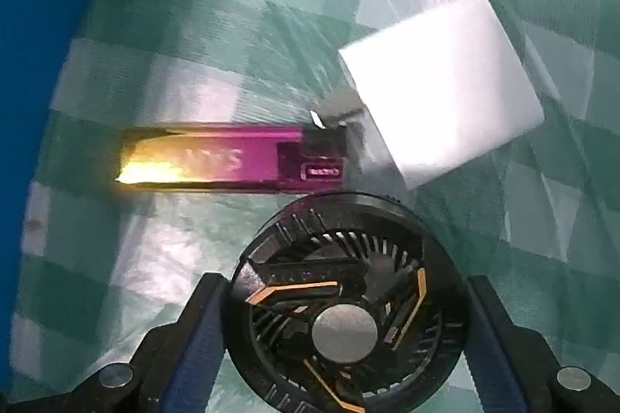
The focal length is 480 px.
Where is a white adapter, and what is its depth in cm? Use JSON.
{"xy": [441, 88], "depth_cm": 13.6}
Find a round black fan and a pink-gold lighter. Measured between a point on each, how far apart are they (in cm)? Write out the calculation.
Round black fan: at (345, 338), depth ≈ 10.7 cm
Pink-gold lighter: at (225, 169), depth ≈ 15.1 cm
Difference across the image ≈ 5.5 cm
Depth difference = 15.1 − 10.7 = 4.4 cm
Straight-line distance = √(difference across the image² + depth difference²) = √(5.5² + 4.4²) = 7.0 cm
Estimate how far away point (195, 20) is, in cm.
16.1
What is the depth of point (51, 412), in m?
0.07
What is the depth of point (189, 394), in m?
0.08
